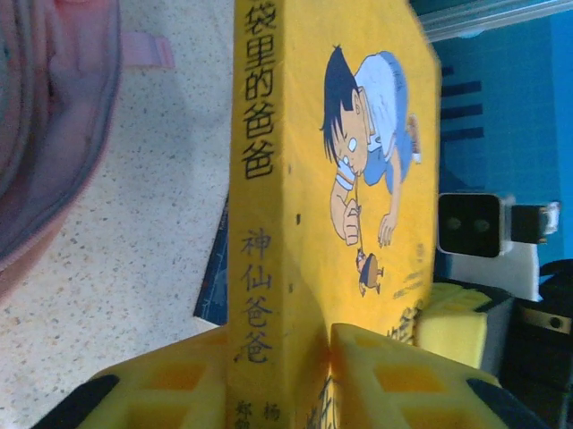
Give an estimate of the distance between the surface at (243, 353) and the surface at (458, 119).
0.699 m
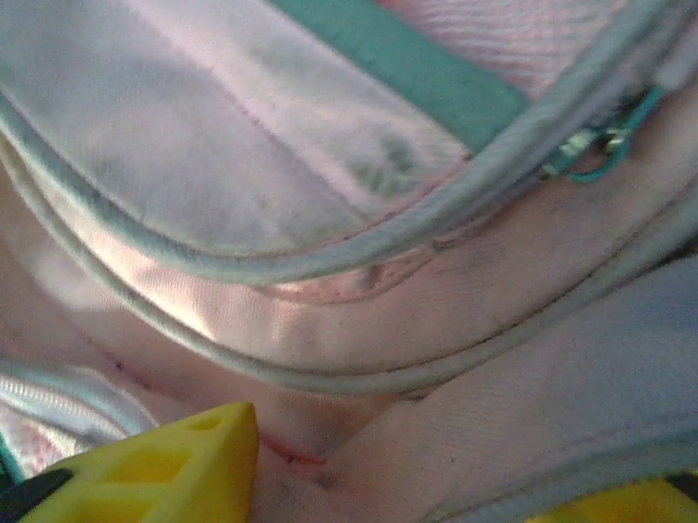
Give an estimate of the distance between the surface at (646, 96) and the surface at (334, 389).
0.083 m
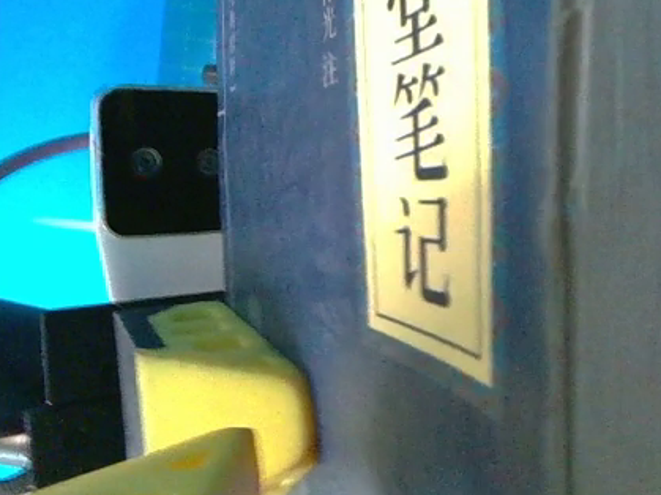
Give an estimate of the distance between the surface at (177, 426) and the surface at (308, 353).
0.029 m
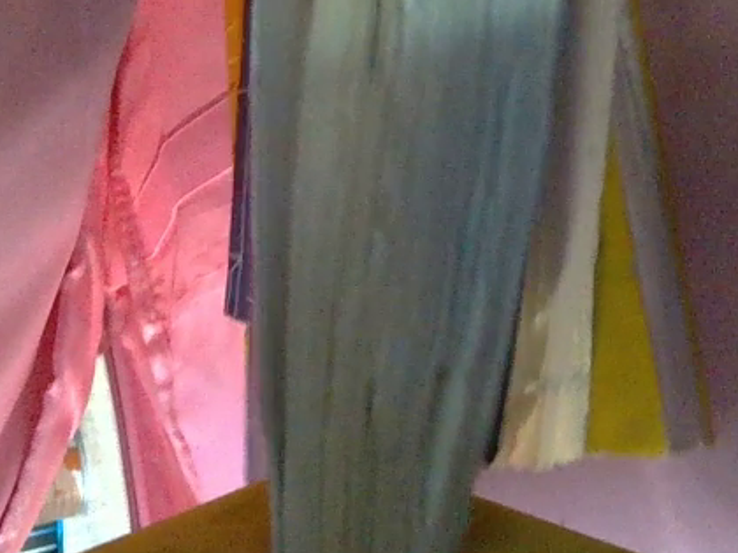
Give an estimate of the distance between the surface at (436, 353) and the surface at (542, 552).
0.026 m
